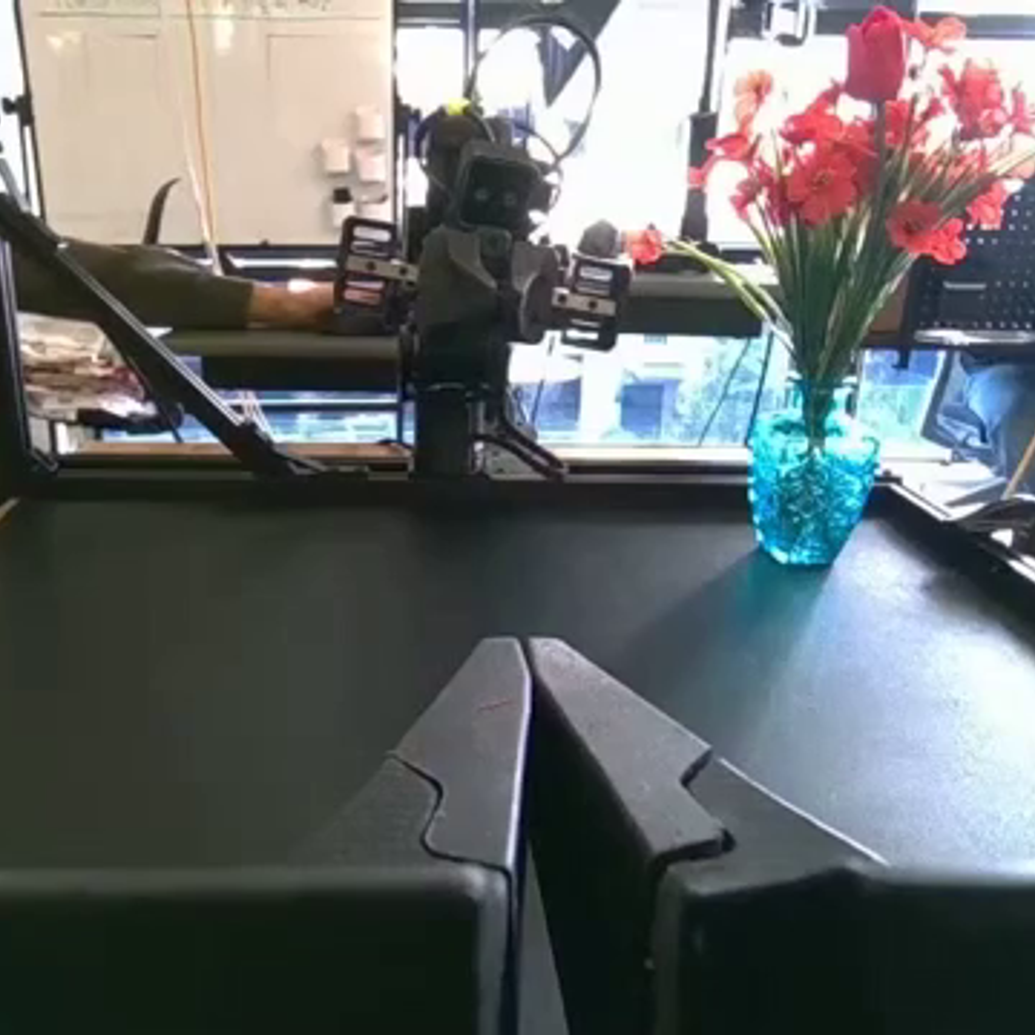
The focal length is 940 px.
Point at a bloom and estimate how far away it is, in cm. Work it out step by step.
Pixel: (927, 234)
Endpoints: (889, 218), (960, 240)
Size in pixels = √((960 - 889)² + (240 - 218)²) = 74 px
Actual size ≈ 4.5 cm
Distance = focal length × actual size / size in pixels = 940 × 4.5 / 74 = 57.2 cm
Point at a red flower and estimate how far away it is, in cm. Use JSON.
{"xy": [823, 176], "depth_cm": 54.5}
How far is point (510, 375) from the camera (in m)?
0.73
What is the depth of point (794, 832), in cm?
6.3
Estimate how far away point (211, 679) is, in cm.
48.3
